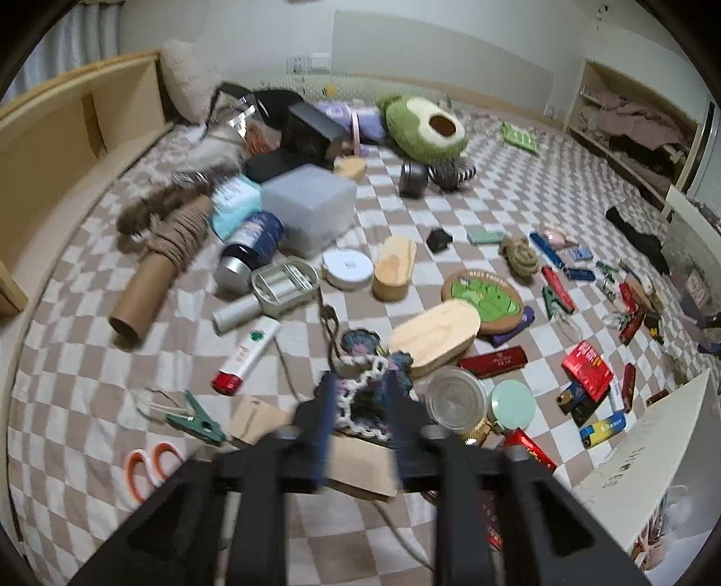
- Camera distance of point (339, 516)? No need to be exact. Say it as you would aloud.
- Fifteen centimetres.
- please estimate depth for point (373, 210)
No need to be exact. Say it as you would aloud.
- Thirty-nine centimetres.
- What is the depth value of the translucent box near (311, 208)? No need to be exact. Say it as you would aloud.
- Twenty-seven centimetres.
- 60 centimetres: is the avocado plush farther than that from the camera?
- No.
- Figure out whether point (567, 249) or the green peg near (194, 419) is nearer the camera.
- The green peg near (194, 419).
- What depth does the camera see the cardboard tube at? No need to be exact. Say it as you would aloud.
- Twenty-one centimetres.
